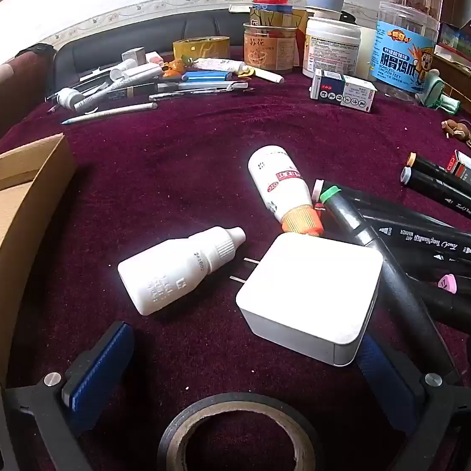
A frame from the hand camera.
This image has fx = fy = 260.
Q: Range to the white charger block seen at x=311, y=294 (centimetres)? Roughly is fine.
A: 9 centimetres
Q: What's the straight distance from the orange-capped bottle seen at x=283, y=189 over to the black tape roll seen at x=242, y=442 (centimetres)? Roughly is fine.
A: 13 centimetres
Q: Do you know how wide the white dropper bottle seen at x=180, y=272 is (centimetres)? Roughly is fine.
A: 2 centimetres
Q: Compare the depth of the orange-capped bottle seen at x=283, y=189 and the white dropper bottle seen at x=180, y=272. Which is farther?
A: the orange-capped bottle
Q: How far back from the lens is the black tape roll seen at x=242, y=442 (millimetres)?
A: 83 millimetres
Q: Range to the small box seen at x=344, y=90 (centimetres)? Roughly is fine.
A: 25 centimetres
